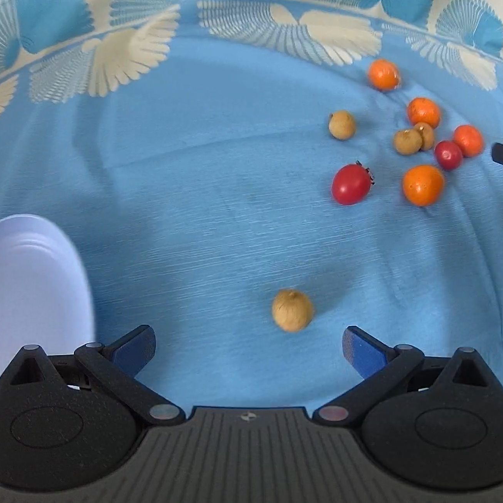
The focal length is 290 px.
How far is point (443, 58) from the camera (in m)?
0.299
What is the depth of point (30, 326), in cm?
16.4
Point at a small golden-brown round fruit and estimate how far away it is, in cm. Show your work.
Pixel: (292, 306)
Edges: (293, 289), (293, 331)
Size in pixels = 331 - 289 = 42 px
Physical size ~ 2.5 cm
Distance from the camera = focal length * physical size / size in pixels = 290 * 2.5 / 42 = 17.3 cm
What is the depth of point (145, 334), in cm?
12.4
